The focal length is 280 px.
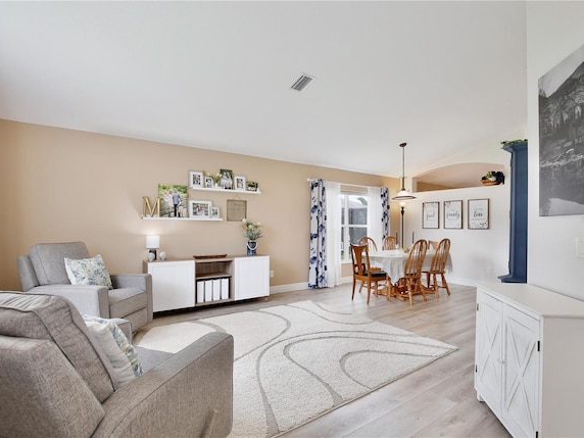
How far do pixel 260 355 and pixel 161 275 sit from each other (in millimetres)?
1838

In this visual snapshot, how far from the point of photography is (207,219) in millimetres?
4218

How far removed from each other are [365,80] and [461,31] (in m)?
0.93

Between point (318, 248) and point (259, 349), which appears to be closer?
point (259, 349)

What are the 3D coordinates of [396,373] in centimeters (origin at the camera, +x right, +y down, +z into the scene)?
(84, 123, 227)

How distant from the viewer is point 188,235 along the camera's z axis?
4.18m

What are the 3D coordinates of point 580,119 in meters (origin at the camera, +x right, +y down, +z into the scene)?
(1.55, -0.53, 1.53)

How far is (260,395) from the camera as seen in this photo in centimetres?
195

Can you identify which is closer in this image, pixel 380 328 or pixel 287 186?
pixel 380 328

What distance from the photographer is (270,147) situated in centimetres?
453

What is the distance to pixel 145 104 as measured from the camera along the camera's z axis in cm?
313

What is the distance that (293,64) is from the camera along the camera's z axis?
108 inches

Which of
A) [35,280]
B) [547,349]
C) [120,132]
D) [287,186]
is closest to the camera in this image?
[547,349]

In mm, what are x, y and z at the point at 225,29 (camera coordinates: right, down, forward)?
(-534, -1515, 2260)

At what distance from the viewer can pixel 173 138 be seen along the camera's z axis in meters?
3.93

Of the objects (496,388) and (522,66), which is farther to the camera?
(522,66)

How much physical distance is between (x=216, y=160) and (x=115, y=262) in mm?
1994

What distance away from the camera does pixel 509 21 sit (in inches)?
97.6

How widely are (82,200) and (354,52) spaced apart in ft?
11.6

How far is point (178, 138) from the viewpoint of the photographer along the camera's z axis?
12.9 feet

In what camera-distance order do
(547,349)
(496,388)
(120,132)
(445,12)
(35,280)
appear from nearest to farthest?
(547,349) → (496,388) → (445,12) → (35,280) → (120,132)

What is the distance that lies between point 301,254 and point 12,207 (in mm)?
4000

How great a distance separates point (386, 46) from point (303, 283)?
392 centimetres
